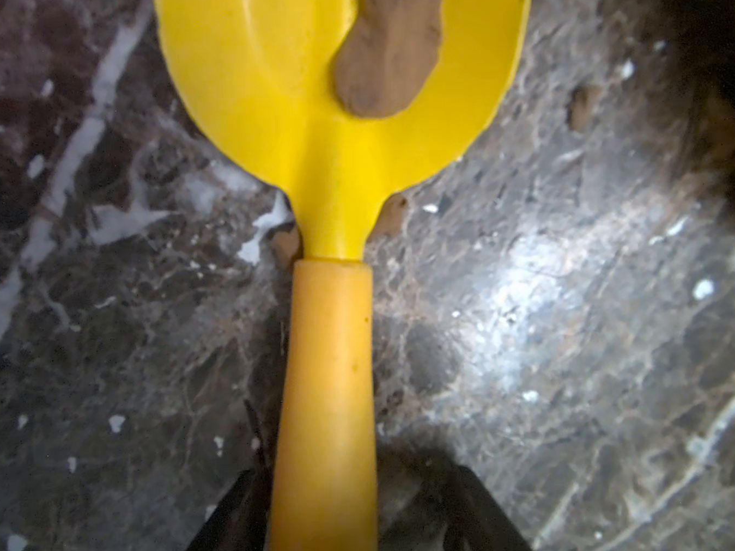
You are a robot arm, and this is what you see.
In gripper coordinates, the vertical delta from the gripper's pointing axis to the yellow trowel at (327, 196) is 0.07 meters up.
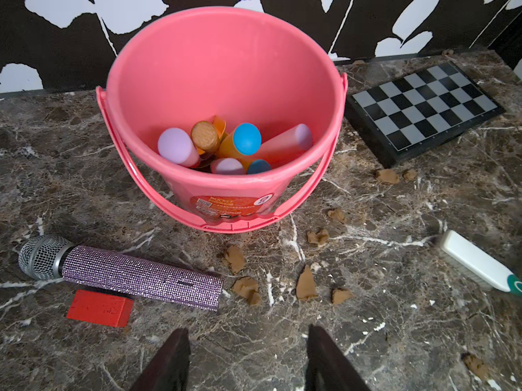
In gripper coordinates, the vertical delta from the gripper's pointing axis to the pink bucket at (222, 72) is 0.09 meters up.
